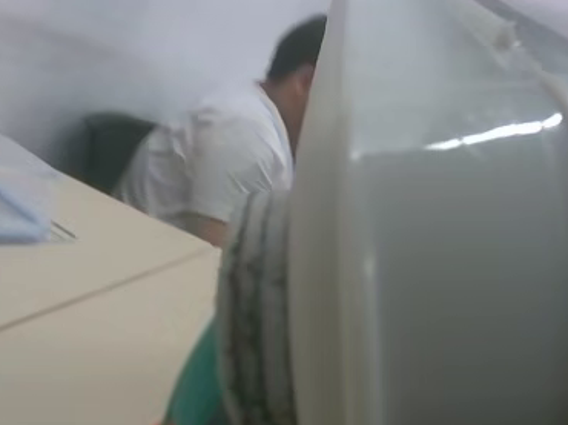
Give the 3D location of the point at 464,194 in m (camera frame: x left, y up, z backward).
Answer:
(-0.016, 0.002, -0.054)

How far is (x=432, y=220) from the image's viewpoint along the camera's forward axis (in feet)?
0.173

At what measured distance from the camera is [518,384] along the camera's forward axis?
0.050m

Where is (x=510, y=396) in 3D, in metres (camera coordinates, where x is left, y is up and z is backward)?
(-0.020, -0.016, -0.050)

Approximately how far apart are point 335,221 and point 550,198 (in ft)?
0.065

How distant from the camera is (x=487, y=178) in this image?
5.4 cm

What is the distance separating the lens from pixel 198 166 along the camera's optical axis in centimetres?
110.2

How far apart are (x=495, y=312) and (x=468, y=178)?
0.012 m

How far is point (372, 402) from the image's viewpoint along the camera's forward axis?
1.98 inches

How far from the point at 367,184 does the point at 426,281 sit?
0.010 m

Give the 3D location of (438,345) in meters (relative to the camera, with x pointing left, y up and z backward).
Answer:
(-0.013, -0.011, -0.050)

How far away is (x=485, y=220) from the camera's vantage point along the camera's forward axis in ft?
0.173

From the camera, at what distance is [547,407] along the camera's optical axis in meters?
0.050

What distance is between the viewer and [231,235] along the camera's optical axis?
67 millimetres

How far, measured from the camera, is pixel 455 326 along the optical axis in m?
0.050
